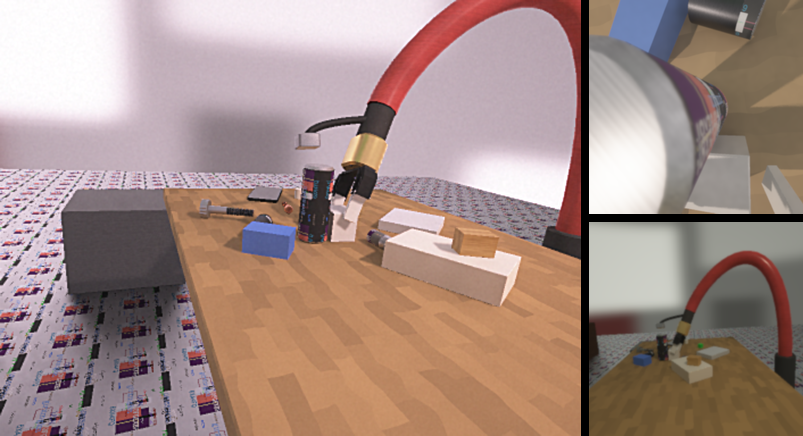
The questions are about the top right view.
Which is nearer to the camera, would you say: the block near (724,179) or the can near (627,129)?
can
Find the distance between point (732,123) and the camera. (Unit: cm)
15.3
Which one's further back, point (762,106) or the battery near (727,15)?
point (762,106)
So how far away from us is point (702,4) in this picture, in cm?
12.2
